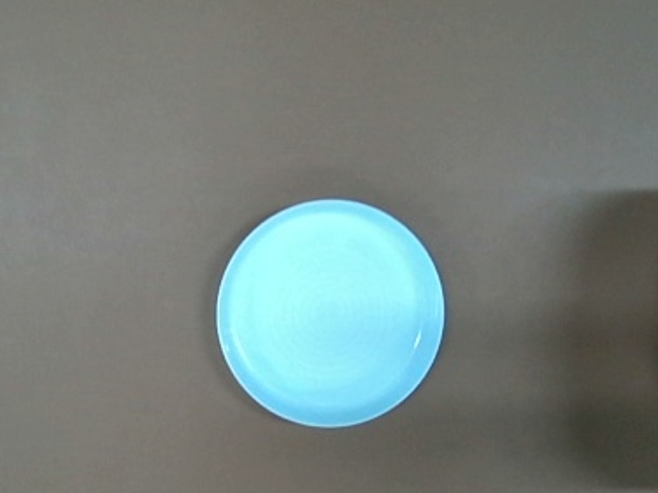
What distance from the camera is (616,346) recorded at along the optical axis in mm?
610

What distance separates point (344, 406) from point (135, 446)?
180mm

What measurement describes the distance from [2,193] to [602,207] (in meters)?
0.50

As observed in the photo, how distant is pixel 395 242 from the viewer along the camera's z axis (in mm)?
573

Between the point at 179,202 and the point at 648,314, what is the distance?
0.41m

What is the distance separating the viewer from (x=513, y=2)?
1.974 feet

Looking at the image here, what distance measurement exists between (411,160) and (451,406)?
8.30 inches

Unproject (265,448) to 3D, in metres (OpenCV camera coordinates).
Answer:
(-0.054, 0.171, 0.564)

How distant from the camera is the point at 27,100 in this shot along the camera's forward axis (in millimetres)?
541

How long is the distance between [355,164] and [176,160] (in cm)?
14.8

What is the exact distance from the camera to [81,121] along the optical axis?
0.55 metres

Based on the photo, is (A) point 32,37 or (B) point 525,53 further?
(B) point 525,53

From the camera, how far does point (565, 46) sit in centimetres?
60.7

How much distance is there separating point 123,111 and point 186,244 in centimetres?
12.0

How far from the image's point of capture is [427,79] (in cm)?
59.0

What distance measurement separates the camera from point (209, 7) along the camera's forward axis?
56.4 cm

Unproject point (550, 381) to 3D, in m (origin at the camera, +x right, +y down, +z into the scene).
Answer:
(0.188, 0.117, 0.601)

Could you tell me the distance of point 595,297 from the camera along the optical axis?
608 mm

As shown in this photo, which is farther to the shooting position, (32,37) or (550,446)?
(550,446)

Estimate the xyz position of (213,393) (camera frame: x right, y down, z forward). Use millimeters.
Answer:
(-98, 124, 559)

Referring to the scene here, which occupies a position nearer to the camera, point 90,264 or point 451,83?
point 90,264
